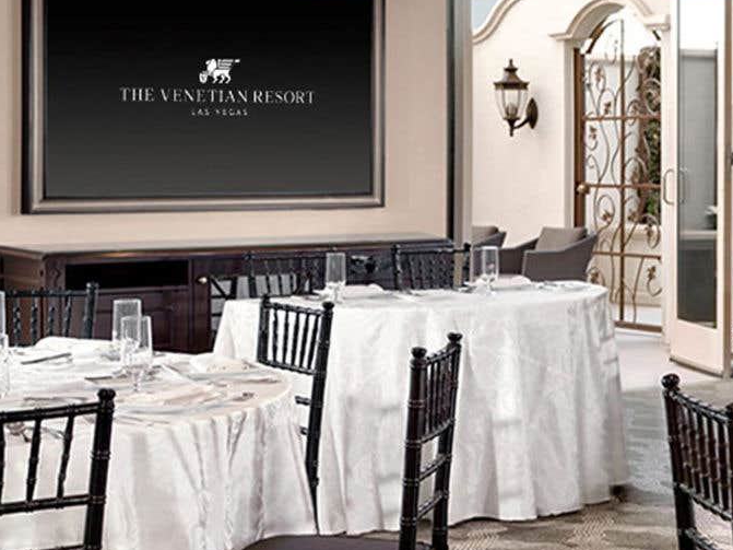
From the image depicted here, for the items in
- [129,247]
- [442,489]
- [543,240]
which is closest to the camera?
[442,489]

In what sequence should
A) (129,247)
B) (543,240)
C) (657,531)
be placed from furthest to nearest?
1. (543,240)
2. (129,247)
3. (657,531)

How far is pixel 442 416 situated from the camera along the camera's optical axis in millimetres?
3827

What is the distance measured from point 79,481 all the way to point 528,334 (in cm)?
308

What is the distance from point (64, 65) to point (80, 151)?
0.41 metres

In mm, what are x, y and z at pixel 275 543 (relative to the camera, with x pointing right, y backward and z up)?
(-187, -3728, -554)

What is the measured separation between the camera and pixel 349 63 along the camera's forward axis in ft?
30.7

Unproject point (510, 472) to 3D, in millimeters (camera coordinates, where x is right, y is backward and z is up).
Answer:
(503, -6314, -690)

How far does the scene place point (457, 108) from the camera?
9.71 meters

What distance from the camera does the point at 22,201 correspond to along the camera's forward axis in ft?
28.1

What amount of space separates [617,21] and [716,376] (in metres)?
3.84

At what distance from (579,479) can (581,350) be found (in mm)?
467

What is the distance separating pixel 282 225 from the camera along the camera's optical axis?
9.29m

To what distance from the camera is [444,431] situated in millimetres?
3812

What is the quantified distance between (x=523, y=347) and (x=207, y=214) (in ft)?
10.4

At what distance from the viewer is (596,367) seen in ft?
21.5

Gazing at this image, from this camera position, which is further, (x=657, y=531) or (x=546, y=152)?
(x=546, y=152)

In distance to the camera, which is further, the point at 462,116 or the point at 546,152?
the point at 546,152

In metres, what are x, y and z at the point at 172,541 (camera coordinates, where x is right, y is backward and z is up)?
(-0.37, -3.48, -0.51)

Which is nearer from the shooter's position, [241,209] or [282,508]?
[282,508]

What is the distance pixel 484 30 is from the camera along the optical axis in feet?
48.1

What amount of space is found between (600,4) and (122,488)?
10438 millimetres

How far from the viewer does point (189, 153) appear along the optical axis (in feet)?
29.5
